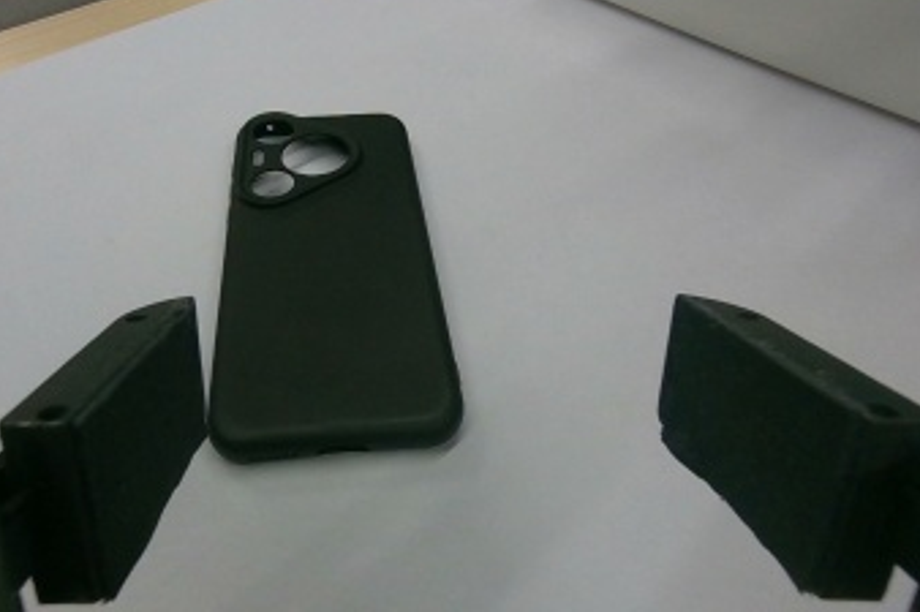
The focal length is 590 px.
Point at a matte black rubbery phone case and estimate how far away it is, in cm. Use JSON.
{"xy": [336, 374], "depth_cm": 18.6}
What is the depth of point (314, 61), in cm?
33.0
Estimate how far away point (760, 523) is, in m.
0.066
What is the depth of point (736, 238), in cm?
24.3
